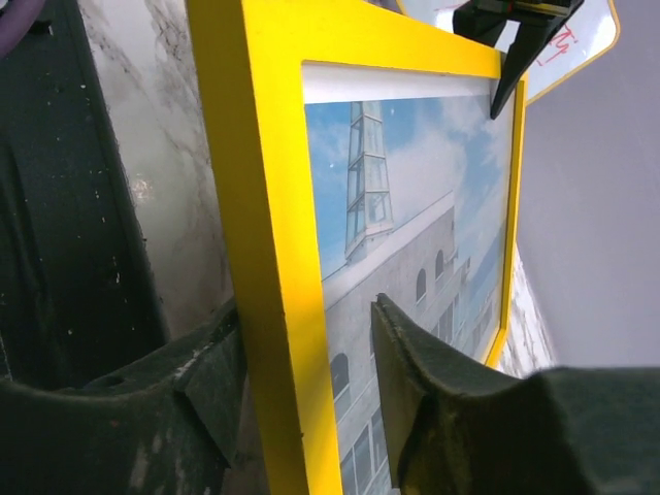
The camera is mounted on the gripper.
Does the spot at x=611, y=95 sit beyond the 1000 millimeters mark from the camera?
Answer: no
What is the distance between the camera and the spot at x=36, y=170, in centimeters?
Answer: 17.7
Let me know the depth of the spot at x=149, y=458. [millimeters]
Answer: 63
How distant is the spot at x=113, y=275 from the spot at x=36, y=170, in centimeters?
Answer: 5.7
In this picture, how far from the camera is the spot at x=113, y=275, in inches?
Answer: 7.6
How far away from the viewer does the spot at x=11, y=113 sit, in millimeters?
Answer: 176
